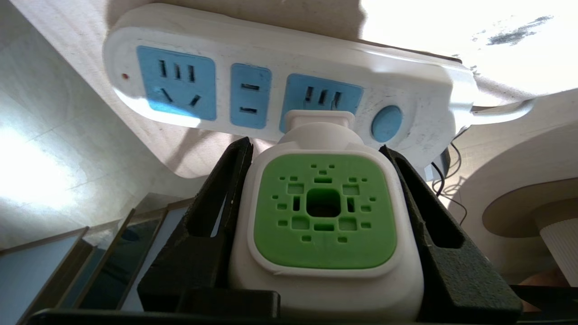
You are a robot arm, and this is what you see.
[request] Estimate how far from the lens the power strip is. [centimeters] Spell it out.
[reply] Fourteen centimetres
[request] What's the grasp width for the round blue button? [centimeters] Spell it out.
[reply] Two centimetres
[request] For the log: distance between the power strip and the round blue button? [centimeters] Spell it out.
[reply] Seven centimetres
[request] In this picture, how far from the camera is the round blue button? [centimeters] Spell it out.
[reply] Fifteen centimetres
